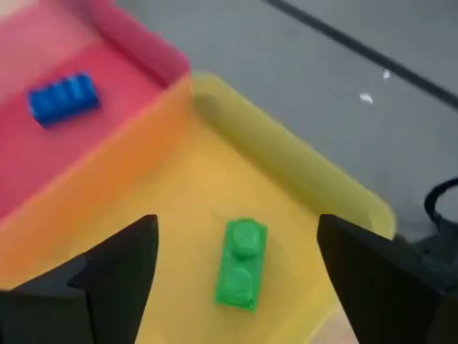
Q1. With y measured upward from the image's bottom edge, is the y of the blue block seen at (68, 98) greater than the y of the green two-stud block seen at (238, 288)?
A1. Yes

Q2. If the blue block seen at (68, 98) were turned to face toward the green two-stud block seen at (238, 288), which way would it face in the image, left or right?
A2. Right

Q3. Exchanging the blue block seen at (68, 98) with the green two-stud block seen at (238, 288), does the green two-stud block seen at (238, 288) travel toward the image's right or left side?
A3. Left

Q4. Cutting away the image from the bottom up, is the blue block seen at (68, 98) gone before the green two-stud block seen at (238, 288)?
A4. No

